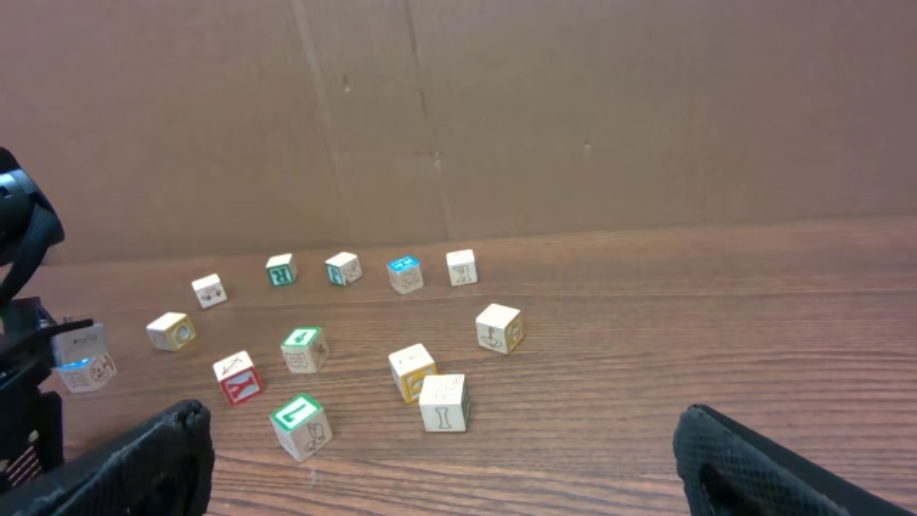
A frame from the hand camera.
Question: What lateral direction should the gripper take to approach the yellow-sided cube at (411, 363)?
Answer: Left.

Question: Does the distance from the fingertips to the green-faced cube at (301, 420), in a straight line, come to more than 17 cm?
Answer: Yes.

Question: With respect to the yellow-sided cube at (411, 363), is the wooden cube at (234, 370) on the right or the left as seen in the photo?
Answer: Left.

